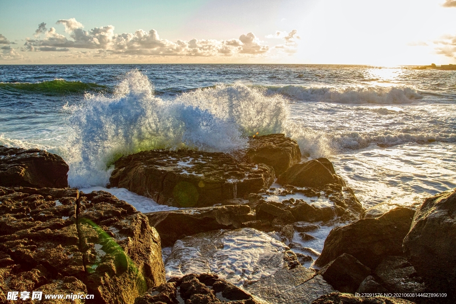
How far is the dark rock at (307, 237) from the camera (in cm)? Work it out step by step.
Endpoints: (299, 232), (314, 239)
True span ~ 19.7 cm
Span in the image = sqrt((314 - 299)**2 + (239 - 232)**2) = 17 px
Focal length ~ 320 px
Distance from the camera = focal length * true span / span in the image = 320 * 19.7 / 17 = 370.8 cm
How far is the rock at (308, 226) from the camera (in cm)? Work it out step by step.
Endpoints: (293, 226), (320, 226)
True span ~ 34.3 cm
Span in the image = 320 - 293 = 27 px
Distance from the camera = focal length * true span / span in the image = 320 * 34.3 / 27 = 406.5 cm
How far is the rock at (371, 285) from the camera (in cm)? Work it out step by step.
Endpoints: (356, 290), (386, 290)
True span ~ 23.5 cm
Span in the image = 386 - 356 = 30 px
Distance from the camera = focal length * true span / span in the image = 320 * 23.5 / 30 = 250.7 cm
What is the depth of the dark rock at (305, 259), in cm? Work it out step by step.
Endpoints: (297, 258), (312, 258)
True span ~ 16.0 cm
Span in the image = 312 - 297 = 15 px
Distance from the camera = focal length * true span / span in the image = 320 * 16.0 / 15 = 341.3 cm
